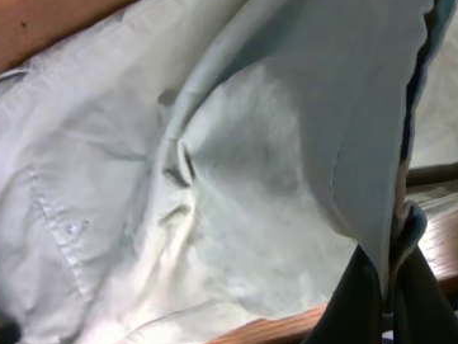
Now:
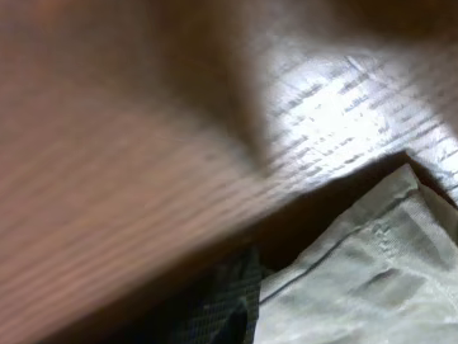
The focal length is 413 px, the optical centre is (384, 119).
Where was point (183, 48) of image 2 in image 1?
out of view
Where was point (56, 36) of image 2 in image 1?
out of view
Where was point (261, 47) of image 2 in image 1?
out of view
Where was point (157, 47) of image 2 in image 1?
out of view
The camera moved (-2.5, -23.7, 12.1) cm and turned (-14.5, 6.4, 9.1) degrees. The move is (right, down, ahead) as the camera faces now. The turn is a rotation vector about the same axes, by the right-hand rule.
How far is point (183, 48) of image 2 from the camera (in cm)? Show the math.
Same point in image 1: out of view, so can't triangulate
Depth by eye ≈ 8.6 cm
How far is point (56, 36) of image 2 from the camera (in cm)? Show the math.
Same point in image 1: out of view, so can't triangulate
Depth by eye ≈ 8.2 cm
